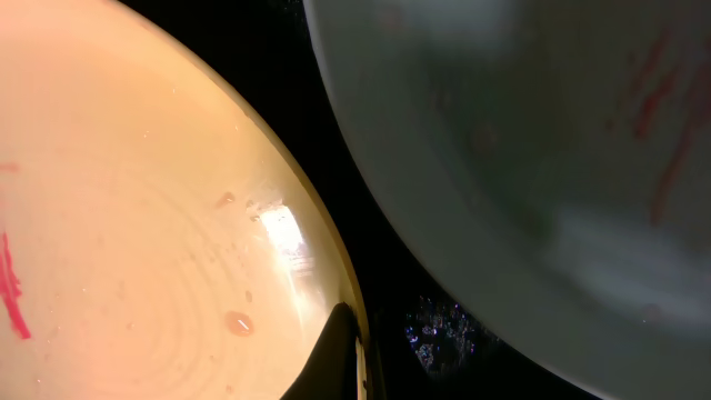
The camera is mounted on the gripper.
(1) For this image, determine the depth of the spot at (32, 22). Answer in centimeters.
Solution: 8.9 cm
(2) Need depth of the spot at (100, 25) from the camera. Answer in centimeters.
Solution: 8.5 cm
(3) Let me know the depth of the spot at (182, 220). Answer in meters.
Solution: 0.099 m
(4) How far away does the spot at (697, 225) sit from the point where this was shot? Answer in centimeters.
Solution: 7.9 cm
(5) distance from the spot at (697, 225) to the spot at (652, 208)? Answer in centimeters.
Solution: 1.0 cm
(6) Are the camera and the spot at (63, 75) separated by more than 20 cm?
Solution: no
